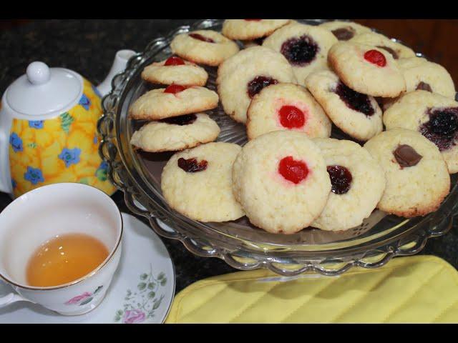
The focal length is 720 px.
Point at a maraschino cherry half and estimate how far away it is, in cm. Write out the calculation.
Pixel: (293, 169)
Opposite edges: (279, 163), (306, 176)
Size in the image = √((306 − 279)² + (176 − 163)²) = 30 px
True size ≈ 1.8 cm
Distance = focal length × true size ÷ size in the image = 720 × 1.8 ÷ 30 = 43.2 cm
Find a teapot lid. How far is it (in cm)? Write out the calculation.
Pixel: (44, 91)
Opposite edges: (5, 97), (82, 83)
Size in the image = √((82 − 5)² + (97 − 83)²) = 78 px
True size ≈ 5.3 cm
Distance = focal length × true size ÷ size in the image = 720 × 5.3 ÷ 78 = 48.9 cm
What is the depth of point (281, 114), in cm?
48.9
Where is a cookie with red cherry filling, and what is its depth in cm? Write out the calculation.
Pixel: (281, 181)
Opposite edges: (273, 132), (290, 234)
Size in the image = √((290 − 273)² + (234 − 132)²) = 103 px
True size ≈ 6.2 cm
Distance = focal length × true size ÷ size in the image = 720 × 6.2 ÷ 103 = 43.3 cm
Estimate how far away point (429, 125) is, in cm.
49.9
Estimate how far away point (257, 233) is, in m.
0.45
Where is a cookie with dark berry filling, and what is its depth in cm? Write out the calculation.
Pixel: (349, 184)
Opposite edges: (347, 229), (351, 141)
Size in the image = √((351 − 347)² + (229 − 141)²) = 88 px
True size ≈ 5.6 cm
Distance = focal length × true size ÷ size in the image = 720 × 5.6 ÷ 88 = 45.8 cm
